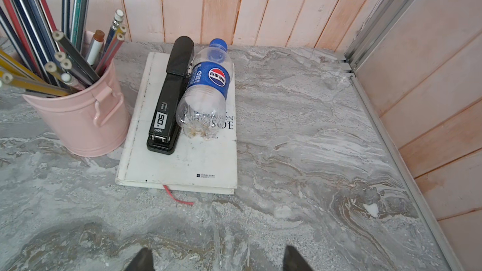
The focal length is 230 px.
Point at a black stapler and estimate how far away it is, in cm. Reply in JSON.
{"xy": [169, 97], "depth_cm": 29.1}
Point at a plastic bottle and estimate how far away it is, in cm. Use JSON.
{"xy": [207, 89], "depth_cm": 28.8}
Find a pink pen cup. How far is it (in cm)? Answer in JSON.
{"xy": [84, 121], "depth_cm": 24.7}
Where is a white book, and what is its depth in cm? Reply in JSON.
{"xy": [189, 163], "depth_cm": 29.8}
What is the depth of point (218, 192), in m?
0.299
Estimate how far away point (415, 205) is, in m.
0.342
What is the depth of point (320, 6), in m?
0.433
